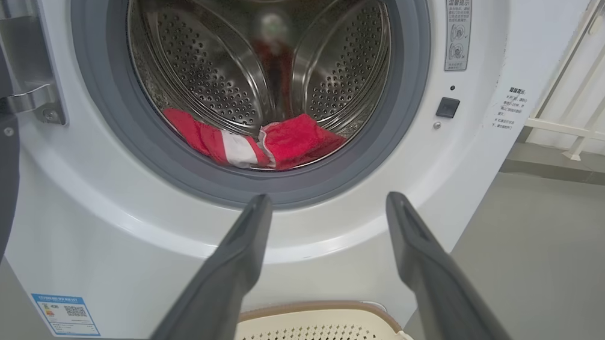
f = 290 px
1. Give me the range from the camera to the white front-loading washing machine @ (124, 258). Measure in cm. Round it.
Its depth is about 39 cm.
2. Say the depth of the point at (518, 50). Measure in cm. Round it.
Estimated at 28 cm.
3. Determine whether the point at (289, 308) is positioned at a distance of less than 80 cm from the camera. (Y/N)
Y
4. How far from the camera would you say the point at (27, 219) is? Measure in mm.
Somewhere near 350 mm.
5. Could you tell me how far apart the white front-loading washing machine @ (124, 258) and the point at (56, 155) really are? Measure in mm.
It comes to 148 mm.
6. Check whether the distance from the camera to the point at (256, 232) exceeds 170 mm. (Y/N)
N
